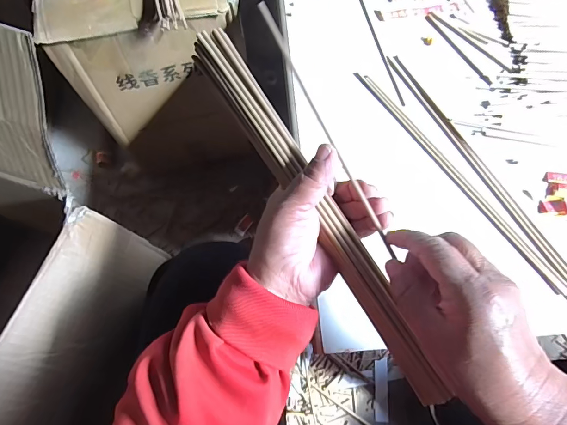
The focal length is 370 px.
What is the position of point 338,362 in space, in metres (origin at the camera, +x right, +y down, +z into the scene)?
(0.109, 0.297, 0.729)

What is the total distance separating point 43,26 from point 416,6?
49.3 cm

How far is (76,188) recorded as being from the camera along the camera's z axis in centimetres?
82.2

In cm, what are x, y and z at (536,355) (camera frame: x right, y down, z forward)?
(13.9, 7.9, 20.2)

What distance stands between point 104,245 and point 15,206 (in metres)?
0.42

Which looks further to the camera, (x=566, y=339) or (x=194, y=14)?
(x=566, y=339)

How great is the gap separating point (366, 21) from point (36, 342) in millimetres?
515

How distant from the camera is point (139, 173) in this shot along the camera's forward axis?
84.5cm

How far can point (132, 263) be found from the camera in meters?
0.42

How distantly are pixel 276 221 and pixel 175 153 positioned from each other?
0.64 meters

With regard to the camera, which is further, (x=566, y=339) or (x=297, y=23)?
(x=566, y=339)

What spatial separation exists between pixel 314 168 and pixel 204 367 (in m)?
0.15

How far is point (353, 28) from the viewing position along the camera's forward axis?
0.47 m

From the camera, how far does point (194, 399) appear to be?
0.23m

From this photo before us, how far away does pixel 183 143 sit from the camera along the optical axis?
826 millimetres

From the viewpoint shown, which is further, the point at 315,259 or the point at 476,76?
the point at 476,76

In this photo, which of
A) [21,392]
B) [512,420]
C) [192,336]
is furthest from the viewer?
[21,392]

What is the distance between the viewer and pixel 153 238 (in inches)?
31.99

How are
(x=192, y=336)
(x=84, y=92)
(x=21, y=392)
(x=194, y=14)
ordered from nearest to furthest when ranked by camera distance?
(x=192, y=336) < (x=21, y=392) < (x=194, y=14) < (x=84, y=92)

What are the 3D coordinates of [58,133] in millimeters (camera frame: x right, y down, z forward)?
(-541, -191, 892)

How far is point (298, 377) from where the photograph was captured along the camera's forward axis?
71.5cm

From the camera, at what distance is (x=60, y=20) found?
1.619ft

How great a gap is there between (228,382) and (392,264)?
13.5 cm
